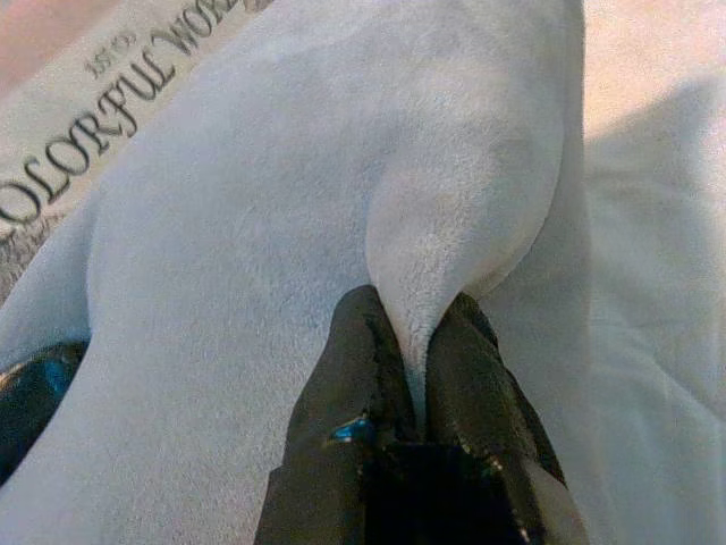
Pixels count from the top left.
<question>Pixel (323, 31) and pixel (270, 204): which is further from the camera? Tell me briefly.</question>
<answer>Pixel (323, 31) is deeper.</answer>
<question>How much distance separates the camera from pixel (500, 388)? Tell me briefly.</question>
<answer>About 6.5 cm.</answer>
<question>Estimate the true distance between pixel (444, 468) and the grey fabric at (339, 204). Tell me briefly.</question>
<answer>Close to 6.6 cm.</answer>
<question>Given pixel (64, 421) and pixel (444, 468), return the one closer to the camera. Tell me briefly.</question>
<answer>The closer one is pixel (444, 468).</answer>
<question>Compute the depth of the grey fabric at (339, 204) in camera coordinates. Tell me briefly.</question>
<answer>Depth: 10.9 cm.</answer>
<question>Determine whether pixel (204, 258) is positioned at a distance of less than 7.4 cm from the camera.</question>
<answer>no</answer>
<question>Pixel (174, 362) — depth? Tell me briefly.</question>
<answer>Estimated at 10.2 cm.</answer>
